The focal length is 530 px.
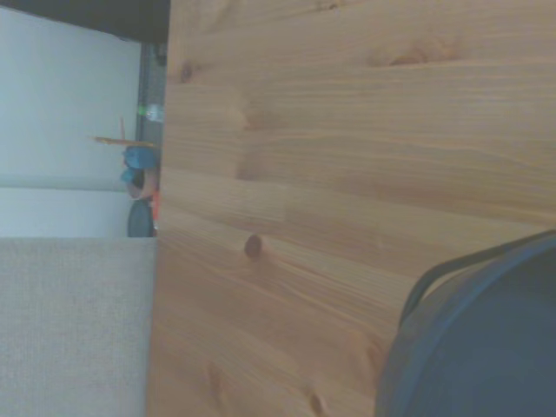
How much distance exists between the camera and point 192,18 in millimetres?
567

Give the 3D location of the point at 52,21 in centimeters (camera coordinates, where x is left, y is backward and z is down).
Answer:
(77.5, -186.9, -66.0)

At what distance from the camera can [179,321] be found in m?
0.58

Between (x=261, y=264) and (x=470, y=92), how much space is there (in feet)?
0.76

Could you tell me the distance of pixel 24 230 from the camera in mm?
1944

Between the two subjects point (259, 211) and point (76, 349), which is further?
point (76, 349)

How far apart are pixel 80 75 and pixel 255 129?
5.542 feet

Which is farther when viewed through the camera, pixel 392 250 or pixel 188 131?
pixel 188 131

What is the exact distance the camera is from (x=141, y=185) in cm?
203.2

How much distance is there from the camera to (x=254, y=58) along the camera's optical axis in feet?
1.58

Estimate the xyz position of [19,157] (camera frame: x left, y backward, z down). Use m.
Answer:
(0.901, -1.893, -0.189)

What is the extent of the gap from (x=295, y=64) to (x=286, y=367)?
251 mm

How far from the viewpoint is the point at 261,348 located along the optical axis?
47.0 centimetres

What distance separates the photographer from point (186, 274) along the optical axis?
57.1 cm

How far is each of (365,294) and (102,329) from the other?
37.2 cm

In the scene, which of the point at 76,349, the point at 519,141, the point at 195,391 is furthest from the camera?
the point at 76,349

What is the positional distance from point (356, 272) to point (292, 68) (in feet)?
0.58

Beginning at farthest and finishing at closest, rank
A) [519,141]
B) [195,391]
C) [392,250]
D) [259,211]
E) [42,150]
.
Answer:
1. [42,150]
2. [195,391]
3. [259,211]
4. [392,250]
5. [519,141]

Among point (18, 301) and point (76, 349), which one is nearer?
point (18, 301)

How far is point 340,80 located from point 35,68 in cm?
175.4

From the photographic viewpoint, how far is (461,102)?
323mm

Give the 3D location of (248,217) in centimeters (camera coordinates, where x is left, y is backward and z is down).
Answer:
(2.6, -48.6, 0.6)

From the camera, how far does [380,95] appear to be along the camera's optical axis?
1.215 feet
